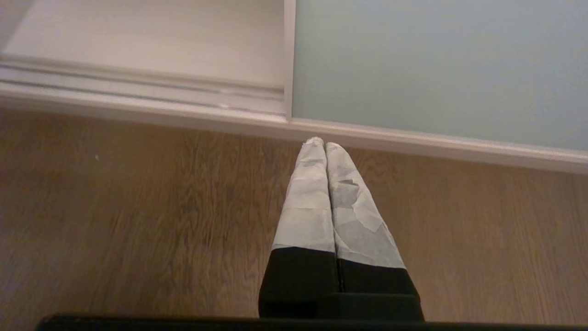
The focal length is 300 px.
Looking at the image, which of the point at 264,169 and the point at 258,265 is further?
the point at 264,169

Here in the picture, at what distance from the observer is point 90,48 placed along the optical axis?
0.733 m

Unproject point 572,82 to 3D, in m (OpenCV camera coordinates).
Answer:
(0.494, -0.146, 0.517)

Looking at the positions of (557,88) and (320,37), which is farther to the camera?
(557,88)

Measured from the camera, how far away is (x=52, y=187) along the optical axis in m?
0.677

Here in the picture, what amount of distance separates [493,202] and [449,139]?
20.1 cm

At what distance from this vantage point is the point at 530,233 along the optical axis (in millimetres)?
696

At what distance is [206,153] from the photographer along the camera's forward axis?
0.726 metres

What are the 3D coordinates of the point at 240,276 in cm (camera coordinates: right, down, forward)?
(-11.5, 23.4, 62.7)

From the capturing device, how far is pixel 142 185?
68.9 cm

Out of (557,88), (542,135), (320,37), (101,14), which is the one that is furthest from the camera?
(101,14)

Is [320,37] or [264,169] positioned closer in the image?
[320,37]

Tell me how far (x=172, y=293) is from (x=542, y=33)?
79.0 centimetres

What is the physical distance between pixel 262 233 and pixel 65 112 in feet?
1.925

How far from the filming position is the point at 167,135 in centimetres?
73.9

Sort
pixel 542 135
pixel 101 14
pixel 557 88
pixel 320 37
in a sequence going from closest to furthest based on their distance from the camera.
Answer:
pixel 320 37 → pixel 557 88 → pixel 542 135 → pixel 101 14

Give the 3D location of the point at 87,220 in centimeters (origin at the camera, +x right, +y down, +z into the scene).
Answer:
(-46.1, 12.3, 65.4)

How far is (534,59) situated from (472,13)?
16.4 cm

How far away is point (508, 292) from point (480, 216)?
0.561 ft

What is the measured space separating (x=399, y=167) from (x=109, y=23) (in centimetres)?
82.9

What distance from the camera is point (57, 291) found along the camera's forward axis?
60.1 centimetres

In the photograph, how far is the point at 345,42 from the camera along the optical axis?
46.1cm

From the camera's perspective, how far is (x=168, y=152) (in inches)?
28.47
